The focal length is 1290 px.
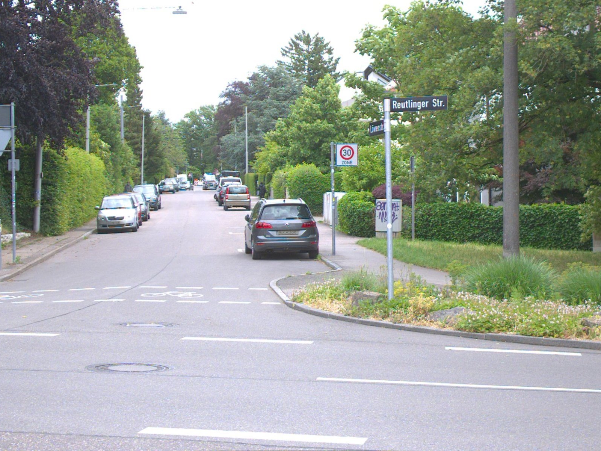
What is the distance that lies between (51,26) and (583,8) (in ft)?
71.4

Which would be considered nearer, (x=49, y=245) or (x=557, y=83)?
(x=557, y=83)

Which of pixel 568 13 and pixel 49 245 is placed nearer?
pixel 568 13

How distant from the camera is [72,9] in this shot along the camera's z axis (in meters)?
44.2

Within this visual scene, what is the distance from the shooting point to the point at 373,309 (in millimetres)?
17800

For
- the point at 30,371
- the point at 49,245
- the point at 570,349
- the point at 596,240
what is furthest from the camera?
the point at 49,245

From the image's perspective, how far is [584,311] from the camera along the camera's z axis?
15.8 meters

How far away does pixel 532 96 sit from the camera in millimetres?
28482

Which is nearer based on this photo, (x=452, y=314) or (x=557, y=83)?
(x=452, y=314)

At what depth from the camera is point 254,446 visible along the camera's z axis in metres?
8.05

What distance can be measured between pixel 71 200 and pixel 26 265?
1669 centimetres

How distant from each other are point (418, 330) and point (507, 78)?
1331cm

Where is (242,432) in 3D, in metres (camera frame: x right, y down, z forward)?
(-0.39, 1.37, 8.61)

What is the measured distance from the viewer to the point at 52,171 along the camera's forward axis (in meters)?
49.0

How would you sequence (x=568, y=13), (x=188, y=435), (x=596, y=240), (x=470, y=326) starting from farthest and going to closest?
(x=596, y=240), (x=568, y=13), (x=470, y=326), (x=188, y=435)

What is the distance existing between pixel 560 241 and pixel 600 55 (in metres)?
16.2

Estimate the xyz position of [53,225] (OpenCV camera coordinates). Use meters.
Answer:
(-9.43, -0.01, 49.11)

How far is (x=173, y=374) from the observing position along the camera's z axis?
11.5 m

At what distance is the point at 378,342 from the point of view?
49.1 feet

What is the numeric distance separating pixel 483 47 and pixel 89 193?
27.8m

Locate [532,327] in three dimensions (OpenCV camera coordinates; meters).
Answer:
(2.79, 1.22, 15.46)

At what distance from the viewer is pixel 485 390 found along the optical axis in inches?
433

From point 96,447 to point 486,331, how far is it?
868cm
